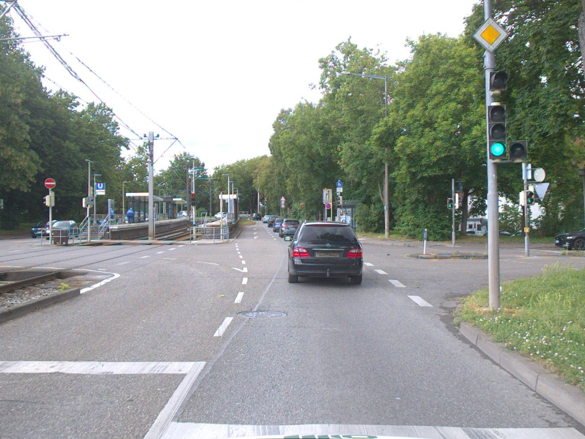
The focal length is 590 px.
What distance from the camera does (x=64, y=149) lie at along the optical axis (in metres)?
66.7

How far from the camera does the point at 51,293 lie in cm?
1208

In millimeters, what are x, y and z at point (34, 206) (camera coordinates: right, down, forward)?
(-34523, -1628, 79619)

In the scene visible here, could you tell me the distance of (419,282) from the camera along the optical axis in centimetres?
1493

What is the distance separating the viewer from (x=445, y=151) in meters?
35.0

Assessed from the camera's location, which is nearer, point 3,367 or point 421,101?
point 3,367

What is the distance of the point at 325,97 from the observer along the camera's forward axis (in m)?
62.9

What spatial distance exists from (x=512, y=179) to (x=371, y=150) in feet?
33.0

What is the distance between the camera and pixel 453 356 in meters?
6.79

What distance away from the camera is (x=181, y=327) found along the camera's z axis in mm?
8485

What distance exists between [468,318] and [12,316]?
6.76 meters

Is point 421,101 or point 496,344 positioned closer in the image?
point 496,344

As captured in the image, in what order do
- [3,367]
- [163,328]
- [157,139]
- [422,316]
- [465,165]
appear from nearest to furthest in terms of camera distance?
[3,367] < [163,328] < [422,316] < [465,165] < [157,139]

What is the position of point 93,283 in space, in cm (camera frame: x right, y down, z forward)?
(-461, 141, 1376)

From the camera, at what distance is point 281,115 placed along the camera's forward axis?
69.7 meters

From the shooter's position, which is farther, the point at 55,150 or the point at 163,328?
the point at 55,150

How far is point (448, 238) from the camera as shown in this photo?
38985 mm

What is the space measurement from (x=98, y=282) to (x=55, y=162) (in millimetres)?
56330

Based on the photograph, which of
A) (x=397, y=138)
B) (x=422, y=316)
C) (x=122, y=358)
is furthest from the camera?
(x=397, y=138)

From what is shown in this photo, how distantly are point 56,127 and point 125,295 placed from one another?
202 ft

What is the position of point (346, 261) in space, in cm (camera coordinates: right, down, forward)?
(119, 89, 1302)

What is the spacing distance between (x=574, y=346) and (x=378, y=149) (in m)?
34.6

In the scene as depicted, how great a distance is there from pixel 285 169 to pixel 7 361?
61596mm
